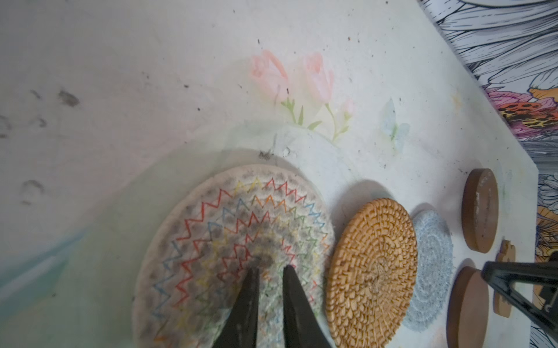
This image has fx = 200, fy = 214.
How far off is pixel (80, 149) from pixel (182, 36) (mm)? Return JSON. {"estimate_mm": 60}
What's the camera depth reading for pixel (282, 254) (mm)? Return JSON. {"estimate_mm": 107}
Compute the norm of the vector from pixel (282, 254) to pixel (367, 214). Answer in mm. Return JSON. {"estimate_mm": 74}
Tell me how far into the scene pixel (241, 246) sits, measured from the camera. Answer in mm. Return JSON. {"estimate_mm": 95}
